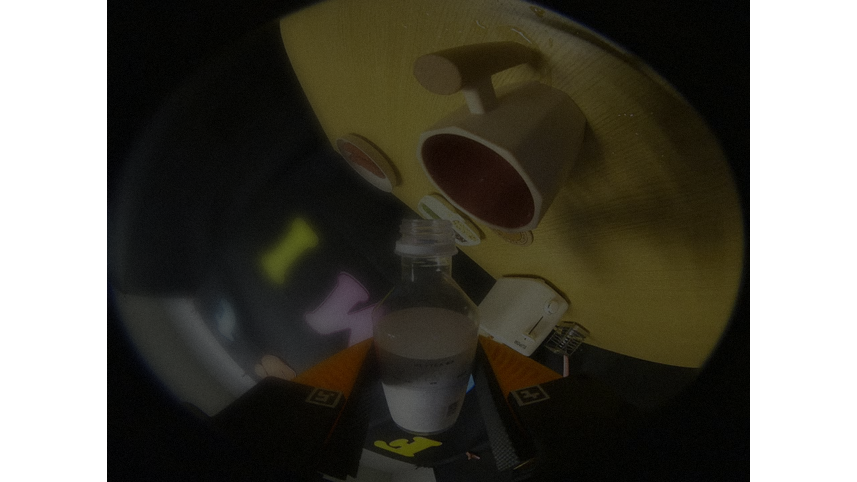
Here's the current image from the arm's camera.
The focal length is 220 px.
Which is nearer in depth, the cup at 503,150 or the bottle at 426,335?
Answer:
The cup.
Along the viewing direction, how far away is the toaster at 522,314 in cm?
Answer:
35.7 cm.
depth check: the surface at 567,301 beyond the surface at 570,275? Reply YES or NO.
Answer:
YES.
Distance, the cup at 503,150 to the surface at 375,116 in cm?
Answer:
33.3 cm.
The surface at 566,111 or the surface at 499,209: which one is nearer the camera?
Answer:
The surface at 566,111.
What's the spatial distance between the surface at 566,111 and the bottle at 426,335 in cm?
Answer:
16.1 cm.
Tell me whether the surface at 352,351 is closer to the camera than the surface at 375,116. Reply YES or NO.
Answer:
YES.
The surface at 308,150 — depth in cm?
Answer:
83.8 cm.
